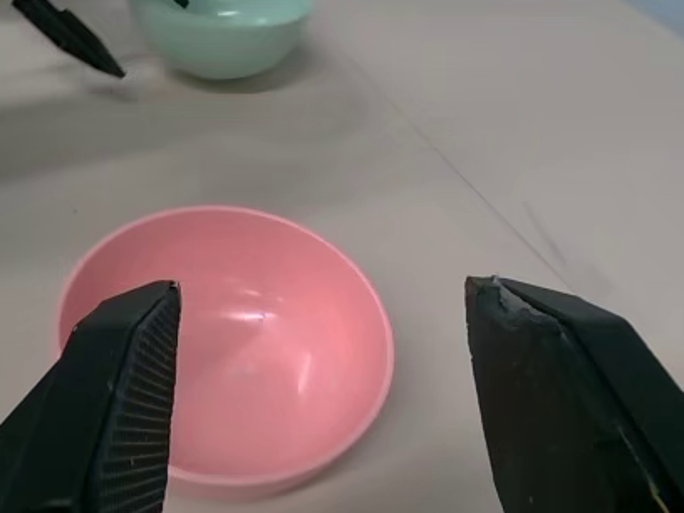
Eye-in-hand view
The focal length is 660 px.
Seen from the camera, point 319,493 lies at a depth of 27.3cm.
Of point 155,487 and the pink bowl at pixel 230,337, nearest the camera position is point 155,487.
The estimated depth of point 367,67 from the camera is 51.5cm.
